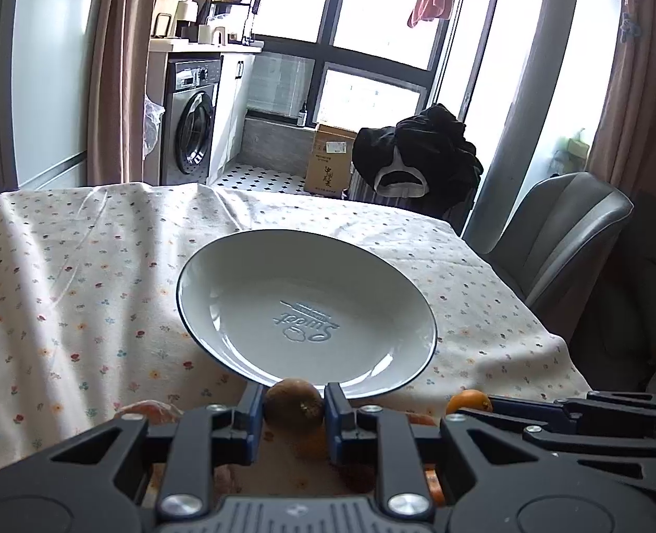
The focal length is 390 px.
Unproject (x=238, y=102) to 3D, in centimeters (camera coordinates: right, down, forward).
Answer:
(-59.0, -113.9, 245.9)

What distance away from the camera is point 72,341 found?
9.64 inches

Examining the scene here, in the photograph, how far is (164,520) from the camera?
0.166 ft

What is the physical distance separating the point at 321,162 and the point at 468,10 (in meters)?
1.471

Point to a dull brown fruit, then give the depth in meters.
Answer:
[294, 404], 0.124 meters

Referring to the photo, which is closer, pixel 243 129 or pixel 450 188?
pixel 450 188

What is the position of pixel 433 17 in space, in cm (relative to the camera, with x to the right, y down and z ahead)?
(60.9, -138.9, 177.4)

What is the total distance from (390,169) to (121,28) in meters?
0.989

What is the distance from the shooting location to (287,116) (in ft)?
9.281

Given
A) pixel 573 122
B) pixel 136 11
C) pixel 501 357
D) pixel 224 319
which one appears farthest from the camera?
pixel 573 122

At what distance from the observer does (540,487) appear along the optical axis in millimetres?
56

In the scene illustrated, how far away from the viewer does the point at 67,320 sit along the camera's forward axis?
26.0 centimetres

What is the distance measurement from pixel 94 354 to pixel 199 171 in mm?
1969

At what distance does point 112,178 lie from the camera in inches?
44.15

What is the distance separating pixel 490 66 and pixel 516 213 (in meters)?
0.902

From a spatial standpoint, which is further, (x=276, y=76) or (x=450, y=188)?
(x=276, y=76)

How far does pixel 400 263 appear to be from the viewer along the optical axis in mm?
470

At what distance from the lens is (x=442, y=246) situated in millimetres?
552
